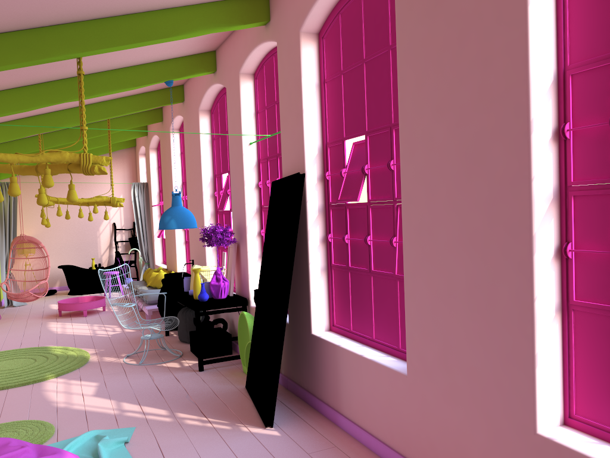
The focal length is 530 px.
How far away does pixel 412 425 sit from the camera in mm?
3621

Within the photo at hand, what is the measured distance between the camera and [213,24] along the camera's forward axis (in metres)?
5.24

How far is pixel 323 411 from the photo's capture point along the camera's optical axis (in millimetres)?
4815

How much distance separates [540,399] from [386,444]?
5.15ft

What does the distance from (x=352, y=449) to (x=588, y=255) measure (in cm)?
242

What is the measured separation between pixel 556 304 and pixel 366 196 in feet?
30.5

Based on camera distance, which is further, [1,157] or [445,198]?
[1,157]

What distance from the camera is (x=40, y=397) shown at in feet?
18.5

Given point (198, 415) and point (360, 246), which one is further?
point (198, 415)

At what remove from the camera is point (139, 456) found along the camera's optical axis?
13.6ft

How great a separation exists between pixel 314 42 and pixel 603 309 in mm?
3512

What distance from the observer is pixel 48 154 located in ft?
15.4

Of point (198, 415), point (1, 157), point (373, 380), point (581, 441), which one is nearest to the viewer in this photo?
point (581, 441)

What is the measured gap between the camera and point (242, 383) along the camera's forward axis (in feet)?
19.1

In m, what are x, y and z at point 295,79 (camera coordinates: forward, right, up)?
(5.00, -0.09, 1.48)

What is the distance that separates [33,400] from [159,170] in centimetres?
805

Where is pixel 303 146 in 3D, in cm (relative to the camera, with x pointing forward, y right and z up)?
(494, -1, 83)

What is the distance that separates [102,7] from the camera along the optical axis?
4.54 meters

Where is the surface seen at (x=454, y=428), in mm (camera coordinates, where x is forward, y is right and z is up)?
(3231, 913, -1181)

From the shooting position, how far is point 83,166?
4831 millimetres

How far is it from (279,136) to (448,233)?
10.7ft

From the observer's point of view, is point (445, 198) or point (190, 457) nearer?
point (445, 198)

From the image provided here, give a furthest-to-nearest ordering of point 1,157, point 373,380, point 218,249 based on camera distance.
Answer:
point 218,249, point 1,157, point 373,380
